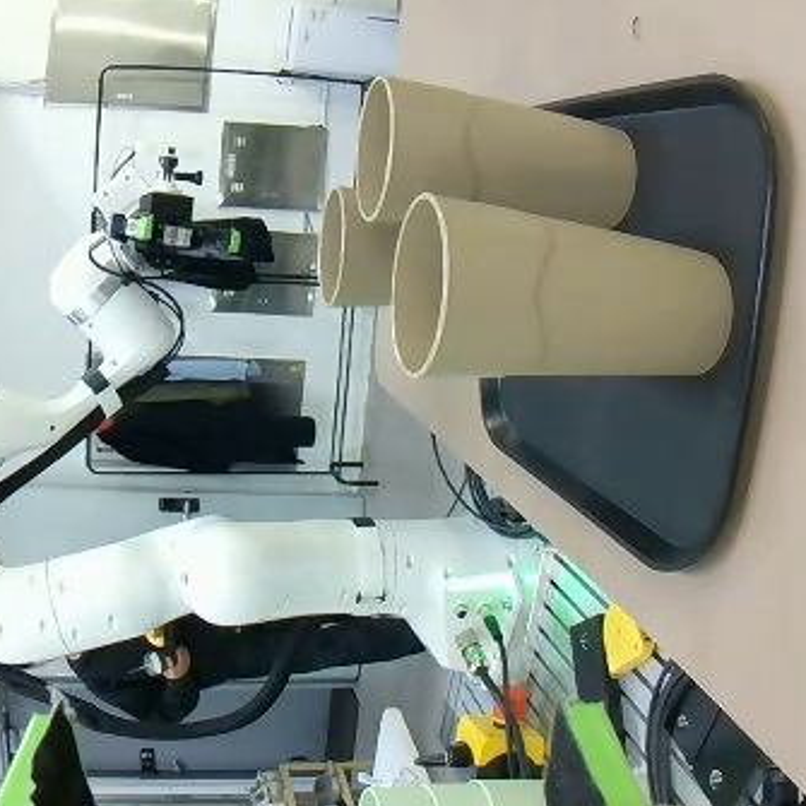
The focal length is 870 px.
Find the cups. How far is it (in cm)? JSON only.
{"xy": [559, 316], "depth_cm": 37.4}
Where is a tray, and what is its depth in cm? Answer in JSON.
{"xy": [703, 463], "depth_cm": 41.7}
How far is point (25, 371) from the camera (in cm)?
416.5
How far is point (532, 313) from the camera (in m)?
0.370
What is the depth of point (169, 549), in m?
0.949
